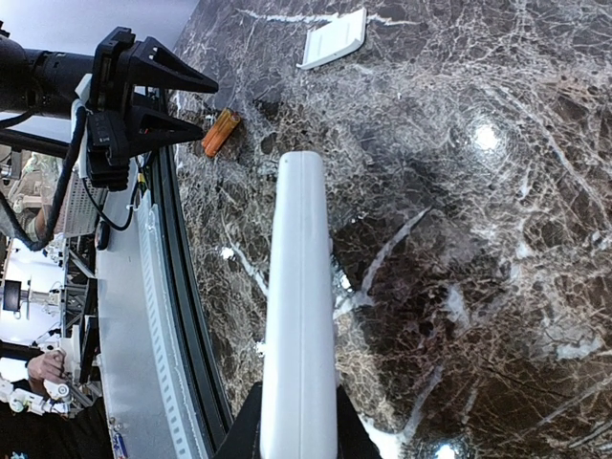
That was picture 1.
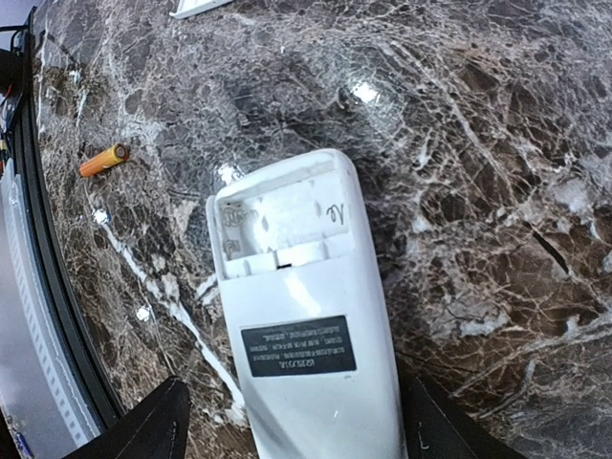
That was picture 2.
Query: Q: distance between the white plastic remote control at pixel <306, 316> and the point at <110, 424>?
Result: 193 mm
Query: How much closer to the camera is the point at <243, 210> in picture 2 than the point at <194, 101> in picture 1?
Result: 242 mm
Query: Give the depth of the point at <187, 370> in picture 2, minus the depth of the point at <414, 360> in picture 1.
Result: 26 mm
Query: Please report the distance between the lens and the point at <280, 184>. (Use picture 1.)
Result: 106 mm
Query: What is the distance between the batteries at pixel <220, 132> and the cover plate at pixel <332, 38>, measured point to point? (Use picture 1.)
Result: 122 mm
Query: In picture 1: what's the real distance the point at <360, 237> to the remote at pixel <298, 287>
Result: 71 mm
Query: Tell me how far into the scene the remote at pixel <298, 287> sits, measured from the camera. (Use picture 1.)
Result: 80 mm
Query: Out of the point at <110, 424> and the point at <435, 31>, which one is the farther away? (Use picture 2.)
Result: the point at <110, 424>
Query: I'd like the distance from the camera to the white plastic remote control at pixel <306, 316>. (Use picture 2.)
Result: 94 mm
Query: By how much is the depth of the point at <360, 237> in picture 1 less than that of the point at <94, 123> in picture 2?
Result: 43 mm
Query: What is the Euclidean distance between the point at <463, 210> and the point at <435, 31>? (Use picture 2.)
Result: 64 mm
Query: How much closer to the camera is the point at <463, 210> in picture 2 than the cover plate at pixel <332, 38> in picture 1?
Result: 86 mm
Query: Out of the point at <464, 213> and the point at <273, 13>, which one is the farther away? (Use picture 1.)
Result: the point at <273, 13>
